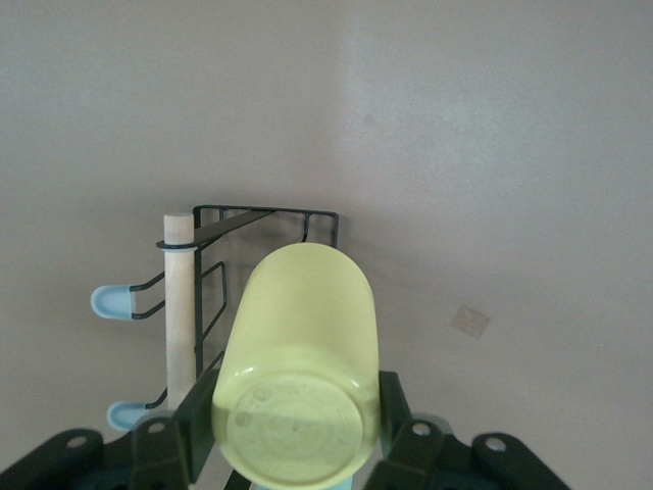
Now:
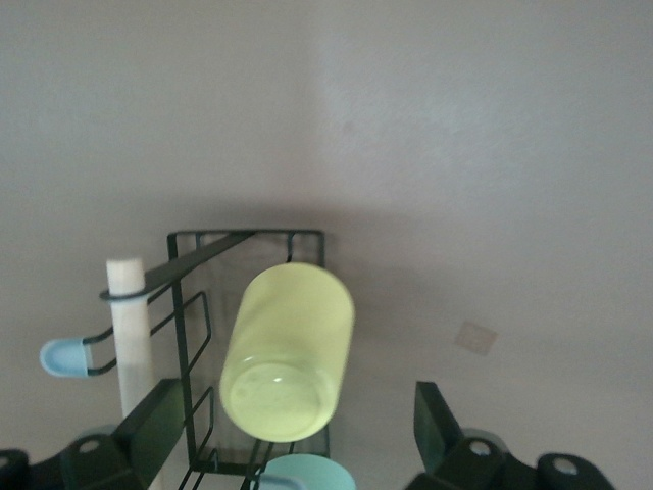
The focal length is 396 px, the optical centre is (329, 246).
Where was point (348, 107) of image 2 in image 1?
[369, 101]
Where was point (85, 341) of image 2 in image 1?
[131, 288]
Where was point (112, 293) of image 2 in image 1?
[167, 243]
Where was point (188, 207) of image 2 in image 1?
[213, 183]
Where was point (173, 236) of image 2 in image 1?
[198, 209]
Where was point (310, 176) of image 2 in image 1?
[329, 162]
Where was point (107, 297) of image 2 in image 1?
[162, 246]
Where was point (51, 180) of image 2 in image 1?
[86, 149]
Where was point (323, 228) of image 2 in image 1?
[338, 211]
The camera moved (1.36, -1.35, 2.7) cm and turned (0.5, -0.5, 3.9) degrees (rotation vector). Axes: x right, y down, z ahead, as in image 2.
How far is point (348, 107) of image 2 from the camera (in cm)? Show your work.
In image 1: (369, 101)
Lens distortion: small
With the camera's turn undone = (369, 101) rotated by (-0.5, 0.5, -3.9) degrees = (363, 102)
Parallax in x = 363 - 348 = 15 px
Pixels from centre = 363 - 329 = 34 px
Depth = (focal length · move right - pixels from centre · move ahead) / parallax = (396 · 1.36 - 34 · 2.7) / 15 = (538.56 - 91.8) / 15 = 446.76 / 15 = 29.8 cm
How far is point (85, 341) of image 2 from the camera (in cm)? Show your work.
In image 1: (131, 288)
Lens distortion: small
With the camera's turn undone = (131, 288) rotated by (-0.5, 0.5, -3.9) degrees = (138, 305)
Parallax in x = 138 - 85 = 53 px
Pixels from centre = 138 - 329 = -191 px
Depth = (focal length · move right - pixels from centre · move ahead) / parallax = (396 · 1.36 - (-191) · 2.7) / 53 = (538.56 - (-515.7)) / 53 = 1054.26 / 53 = 19.9 cm
